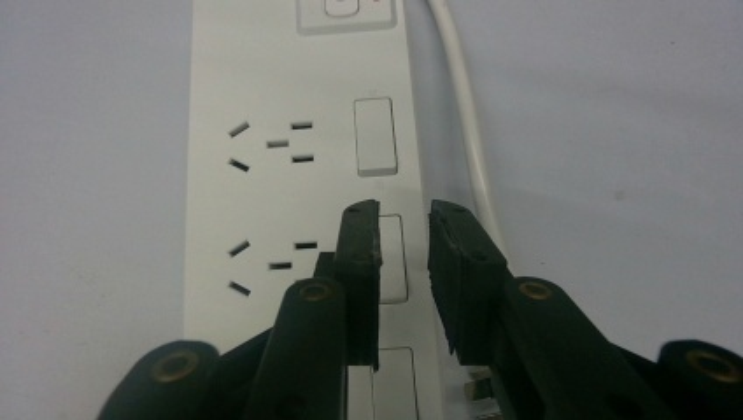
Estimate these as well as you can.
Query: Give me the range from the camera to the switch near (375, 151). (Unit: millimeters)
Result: Maybe 135 millimeters.
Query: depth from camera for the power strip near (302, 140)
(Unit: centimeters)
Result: 13.8 centimeters or so.
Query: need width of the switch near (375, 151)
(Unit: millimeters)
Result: 13 millimeters, roughly.
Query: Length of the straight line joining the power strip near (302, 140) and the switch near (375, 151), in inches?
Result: About 1.1 inches.
